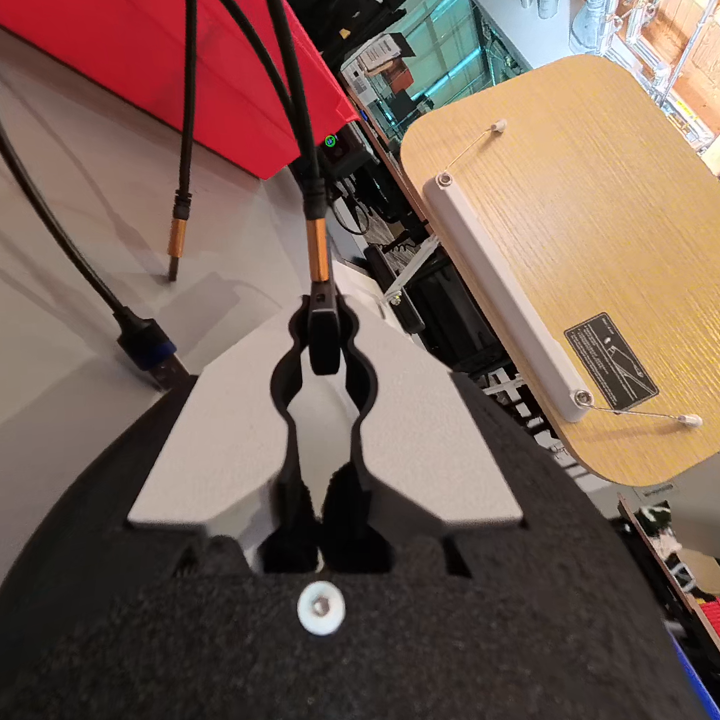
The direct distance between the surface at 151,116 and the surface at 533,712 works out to 33.0 cm.
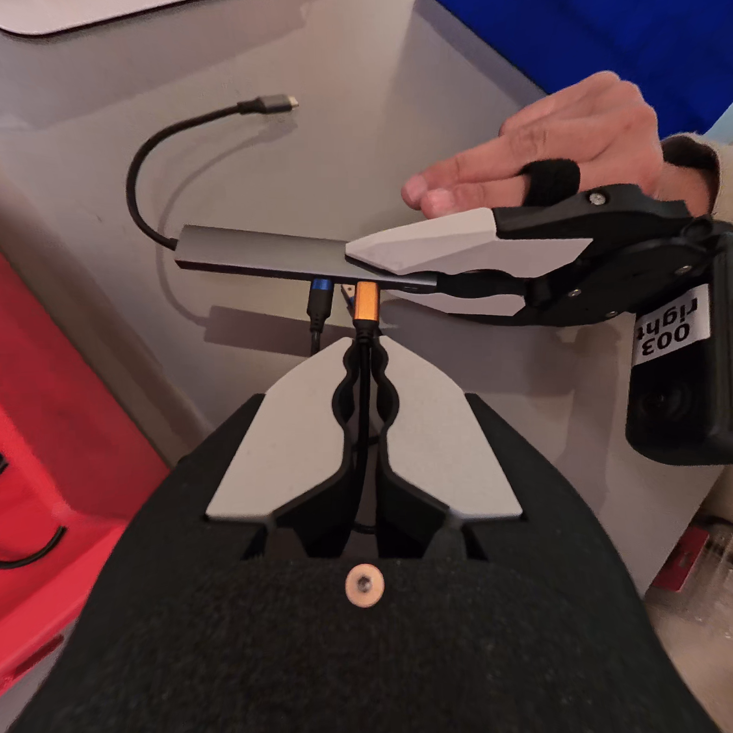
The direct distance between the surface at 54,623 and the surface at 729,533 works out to 38.8 cm.
